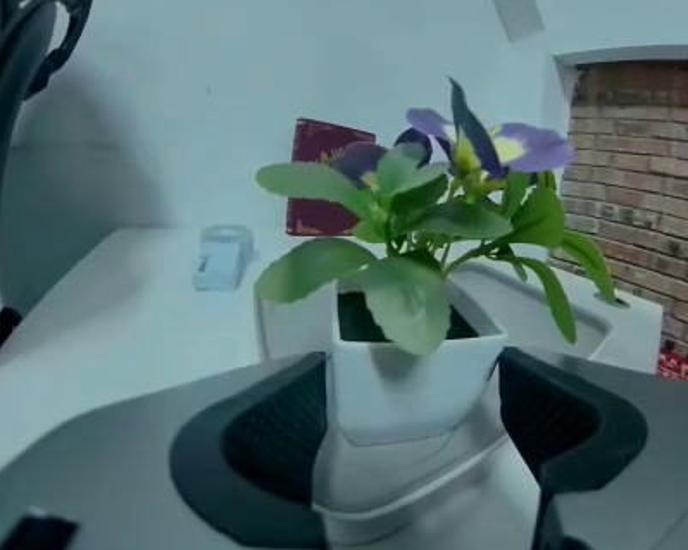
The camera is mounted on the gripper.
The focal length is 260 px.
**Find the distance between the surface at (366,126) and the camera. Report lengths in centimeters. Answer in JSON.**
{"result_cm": 51.5}

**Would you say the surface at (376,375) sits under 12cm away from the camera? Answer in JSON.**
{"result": true}

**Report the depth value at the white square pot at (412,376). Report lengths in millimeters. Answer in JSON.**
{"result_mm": 83}

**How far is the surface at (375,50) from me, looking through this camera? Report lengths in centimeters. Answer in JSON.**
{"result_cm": 44.5}

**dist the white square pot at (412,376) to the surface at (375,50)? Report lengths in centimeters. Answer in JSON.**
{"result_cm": 63.7}

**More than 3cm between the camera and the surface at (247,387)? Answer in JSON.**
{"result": true}

